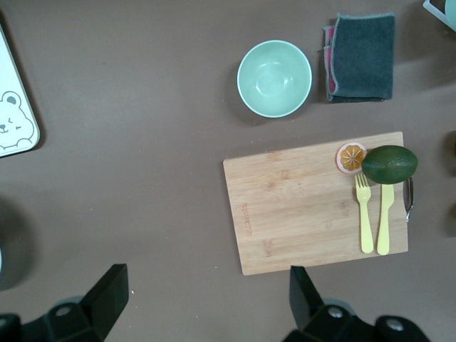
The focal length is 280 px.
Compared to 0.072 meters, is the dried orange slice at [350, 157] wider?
No.

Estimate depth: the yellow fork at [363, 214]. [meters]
0.516

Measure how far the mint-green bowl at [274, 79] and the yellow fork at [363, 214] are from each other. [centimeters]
30.0

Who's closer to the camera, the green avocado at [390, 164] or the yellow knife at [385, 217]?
green avocado

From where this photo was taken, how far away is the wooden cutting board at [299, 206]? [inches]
20.5

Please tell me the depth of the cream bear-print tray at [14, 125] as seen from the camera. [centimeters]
51.5

